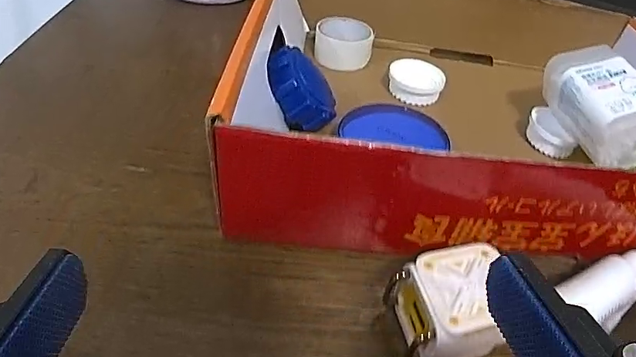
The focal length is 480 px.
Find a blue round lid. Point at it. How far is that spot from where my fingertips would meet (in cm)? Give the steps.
Where the fingertips would meet: pixel (283, 238), depth: about 13.1 cm
Blue round lid: pixel (375, 123), depth: about 27.6 cm
Forward = object depth - fingertip depth = 27.6 - 13.1 = 14.5 cm
Right of the fingertips: about 5.4 cm
Down from the fingertips: about -2.9 cm
Distance = sqrt(forward^2 + right^2 + down^2) = sqrt(14.5^2 + 5.4^2 + (-2.9)^2) = 15.7 cm
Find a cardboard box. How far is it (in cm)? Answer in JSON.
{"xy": [319, 190], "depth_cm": 19.2}
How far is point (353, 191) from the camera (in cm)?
19.0
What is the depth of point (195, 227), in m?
0.227
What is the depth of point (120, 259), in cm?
20.7
